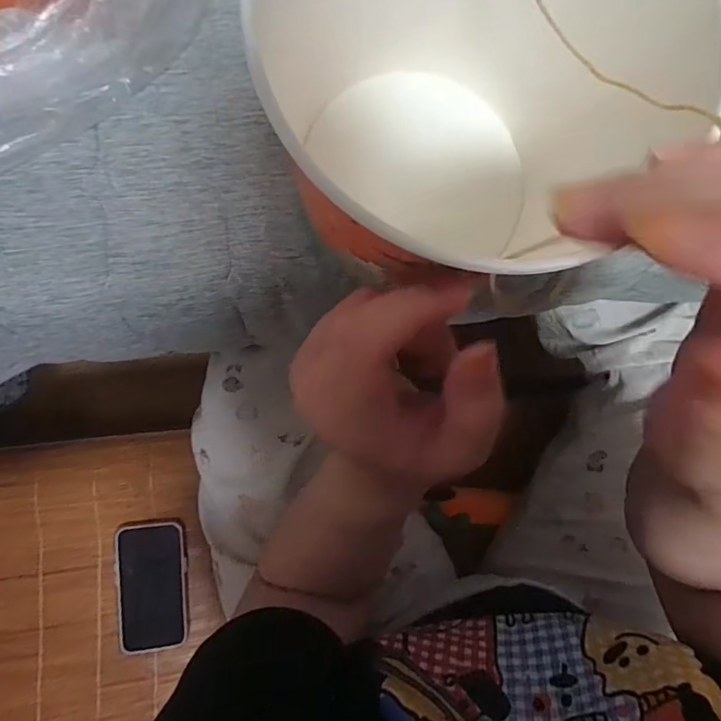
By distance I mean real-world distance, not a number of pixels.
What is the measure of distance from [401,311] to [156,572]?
0.563 meters

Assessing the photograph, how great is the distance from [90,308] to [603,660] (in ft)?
1.205

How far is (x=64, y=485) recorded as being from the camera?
56.4 centimetres

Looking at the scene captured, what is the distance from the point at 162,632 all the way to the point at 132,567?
8.6 cm

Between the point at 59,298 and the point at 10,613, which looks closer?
the point at 59,298

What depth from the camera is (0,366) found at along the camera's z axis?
1.509 feet

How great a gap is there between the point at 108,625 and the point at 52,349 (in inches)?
16.77

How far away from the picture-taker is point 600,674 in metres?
0.295

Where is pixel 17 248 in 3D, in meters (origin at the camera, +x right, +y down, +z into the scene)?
(-0.182, -0.059, 0.263)

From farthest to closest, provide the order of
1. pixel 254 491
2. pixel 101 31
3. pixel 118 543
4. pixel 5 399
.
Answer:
pixel 5 399, pixel 118 543, pixel 254 491, pixel 101 31

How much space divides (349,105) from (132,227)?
0.447ft

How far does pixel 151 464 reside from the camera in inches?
22.84

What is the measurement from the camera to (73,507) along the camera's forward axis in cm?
57.0

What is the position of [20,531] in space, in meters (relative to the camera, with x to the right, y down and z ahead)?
(-0.382, 0.192, 0.556)

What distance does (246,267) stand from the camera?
0.281 metres

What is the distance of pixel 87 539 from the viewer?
1.892ft

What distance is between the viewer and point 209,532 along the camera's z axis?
1.497 feet

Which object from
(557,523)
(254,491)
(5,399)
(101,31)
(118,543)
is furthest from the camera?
(5,399)

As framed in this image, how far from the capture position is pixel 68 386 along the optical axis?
2.939ft

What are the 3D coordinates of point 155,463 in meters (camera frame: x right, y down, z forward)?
(-0.241, 0.121, 0.582)

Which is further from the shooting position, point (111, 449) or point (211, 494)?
point (111, 449)

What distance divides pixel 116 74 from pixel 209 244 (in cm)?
9.6

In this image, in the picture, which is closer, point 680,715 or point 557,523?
point 680,715
